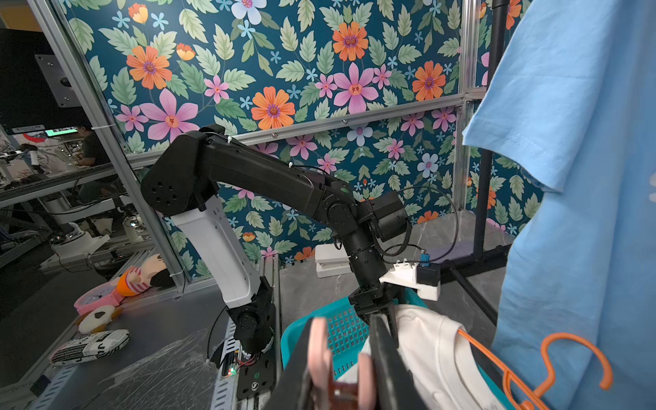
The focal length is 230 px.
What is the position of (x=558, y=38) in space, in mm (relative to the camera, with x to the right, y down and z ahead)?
(162, -112, 170)

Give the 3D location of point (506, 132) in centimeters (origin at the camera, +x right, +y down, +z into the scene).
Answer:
(15.2, -5.7, 20.9)

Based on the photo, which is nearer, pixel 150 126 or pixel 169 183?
pixel 169 183

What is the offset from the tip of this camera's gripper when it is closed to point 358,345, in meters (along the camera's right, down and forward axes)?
(0.040, 0.235, 0.389)

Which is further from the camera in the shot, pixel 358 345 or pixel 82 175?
pixel 82 175

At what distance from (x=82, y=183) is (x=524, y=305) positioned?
0.988 meters

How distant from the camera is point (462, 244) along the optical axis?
71.4 centimetres

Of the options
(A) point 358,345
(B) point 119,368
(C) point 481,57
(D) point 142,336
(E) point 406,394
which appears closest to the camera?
(E) point 406,394

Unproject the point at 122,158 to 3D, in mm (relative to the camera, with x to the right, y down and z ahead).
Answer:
(-544, -97, 576)

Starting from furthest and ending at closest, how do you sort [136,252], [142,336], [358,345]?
[136,252] > [142,336] > [358,345]

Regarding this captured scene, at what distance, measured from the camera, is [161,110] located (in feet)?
1.918

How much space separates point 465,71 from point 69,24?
1.004 metres

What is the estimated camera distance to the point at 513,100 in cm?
19.8

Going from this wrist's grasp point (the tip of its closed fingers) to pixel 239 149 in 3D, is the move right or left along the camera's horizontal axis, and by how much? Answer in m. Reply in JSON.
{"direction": "left", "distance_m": 0.144}

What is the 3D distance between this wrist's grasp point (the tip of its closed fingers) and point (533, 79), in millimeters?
230

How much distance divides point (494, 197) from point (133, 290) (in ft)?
3.911

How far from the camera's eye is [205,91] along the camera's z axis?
0.594 m

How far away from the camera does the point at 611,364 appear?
0.822 feet

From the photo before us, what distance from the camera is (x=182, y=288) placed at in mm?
723

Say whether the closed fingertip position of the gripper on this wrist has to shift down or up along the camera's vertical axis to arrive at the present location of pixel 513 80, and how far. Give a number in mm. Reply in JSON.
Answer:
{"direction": "up", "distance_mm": 144}

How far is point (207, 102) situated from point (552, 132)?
0.694 metres

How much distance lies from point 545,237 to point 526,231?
25mm

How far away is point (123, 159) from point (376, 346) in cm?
76.0

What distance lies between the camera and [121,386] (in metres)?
0.492

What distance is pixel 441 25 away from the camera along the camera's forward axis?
0.688 meters

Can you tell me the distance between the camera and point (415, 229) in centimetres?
83.3

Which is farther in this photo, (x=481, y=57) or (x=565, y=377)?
(x=481, y=57)
